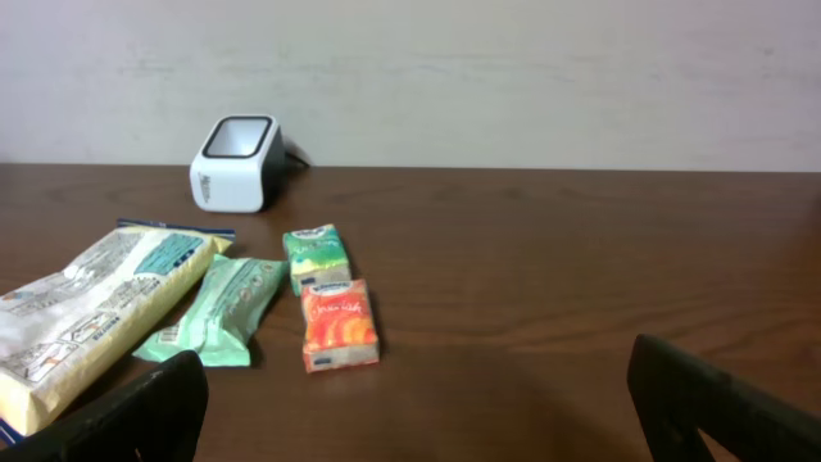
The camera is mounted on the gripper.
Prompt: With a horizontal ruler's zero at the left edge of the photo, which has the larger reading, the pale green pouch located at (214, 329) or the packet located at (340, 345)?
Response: the packet

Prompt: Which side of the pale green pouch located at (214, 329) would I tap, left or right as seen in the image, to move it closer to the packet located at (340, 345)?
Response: left

